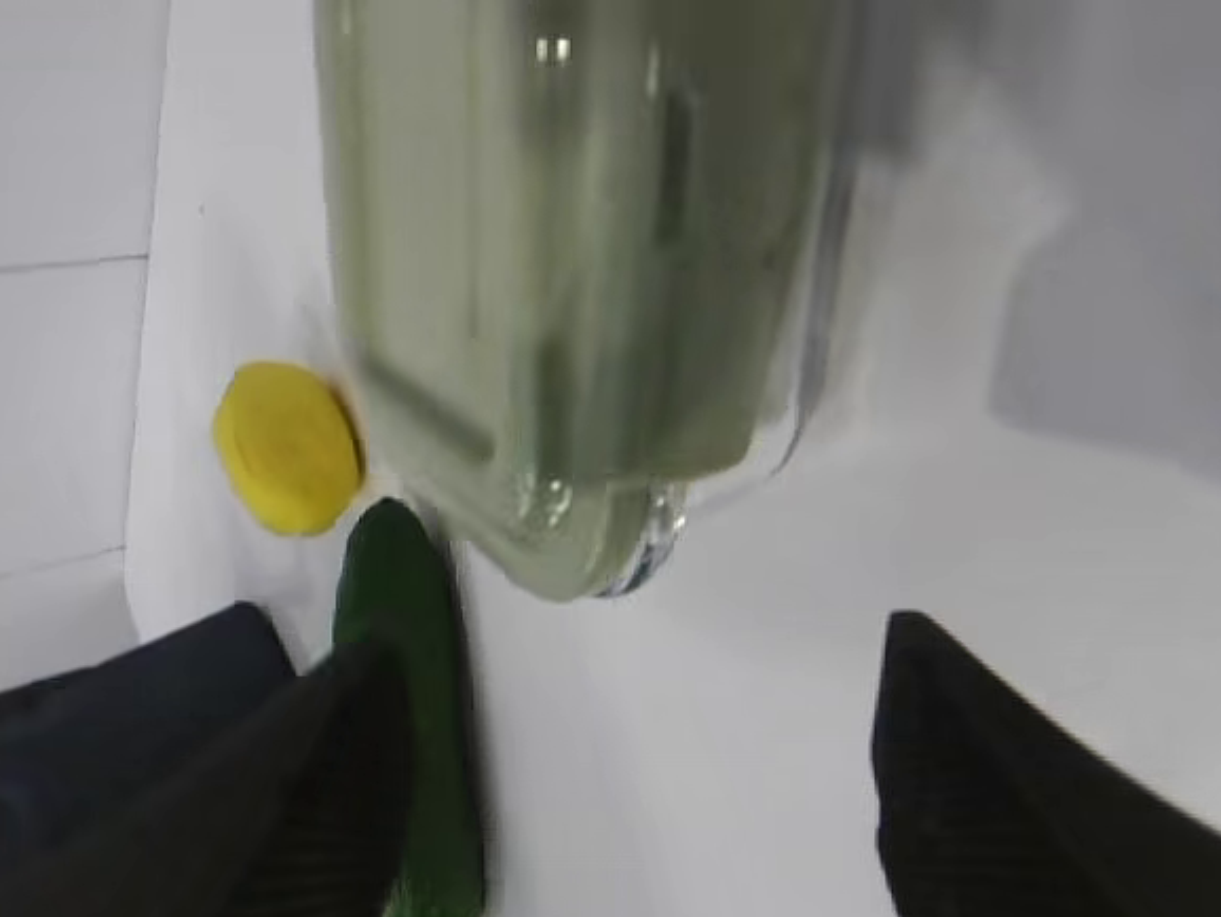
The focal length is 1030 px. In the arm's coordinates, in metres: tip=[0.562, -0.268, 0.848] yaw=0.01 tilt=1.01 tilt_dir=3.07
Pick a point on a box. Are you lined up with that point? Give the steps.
Box: at (579, 277)
Where the gripper would land if lowered straight down: (1024, 547)
Gap right in the image ≈ -0.031 m
Gap up in the image ≈ 0.042 m
Image right, in the arm's axes = (cos(yaw), sin(yaw)) = (cos(0.01), sin(0.01)) = (1.000, 0.010)
Image up, in the arm's axes = (-sin(yaw), cos(yaw)) = (-0.010, 1.000)
Move = gap right × image right + gap up × image up = -0.031 × (1.000, 0.010) + 0.042 × (-0.010, 1.000) = (-0.031, 0.042) m
Goal = tip + move = (0.562, -0.268) + (-0.031, 0.042) = (0.531, -0.226) m
Length of the move = √((-0.031)² + 0.042²) = 0.052 m
Lined up (within 0.02 m)? 0.052 ≥ 0.02, so no
